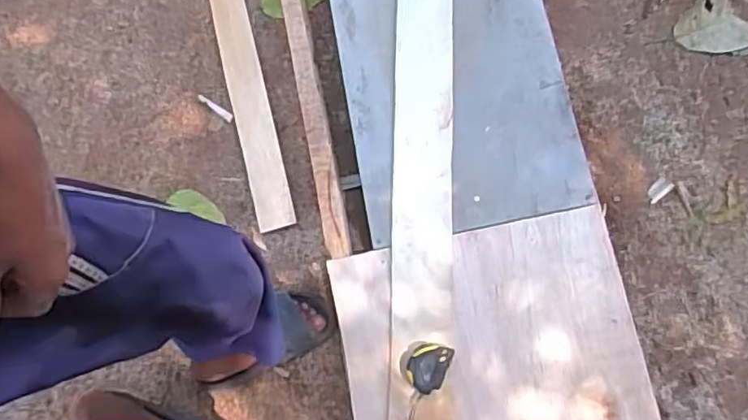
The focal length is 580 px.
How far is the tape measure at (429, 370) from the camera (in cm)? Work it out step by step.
Endpoints: (428, 342), (428, 396)
True size ≈ 8.7 cm
Size in the image = 396 - 342 = 54 px
Distance from the camera = focal length × true size / size in the image = 580 × 8.7 / 54 = 93.4 cm
